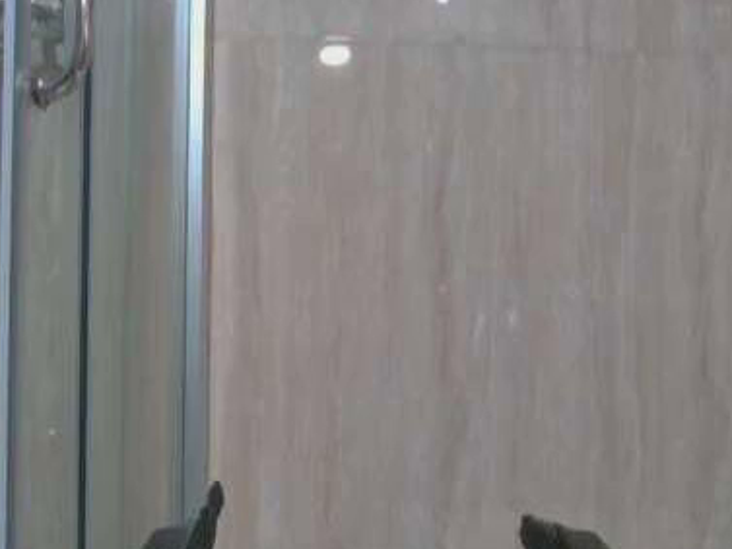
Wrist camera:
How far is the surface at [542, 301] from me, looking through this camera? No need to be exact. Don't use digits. Thirty-seven inches.
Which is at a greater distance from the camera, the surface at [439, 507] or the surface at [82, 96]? The surface at [439, 507].
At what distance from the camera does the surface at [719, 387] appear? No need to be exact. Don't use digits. Thirty-six inches.
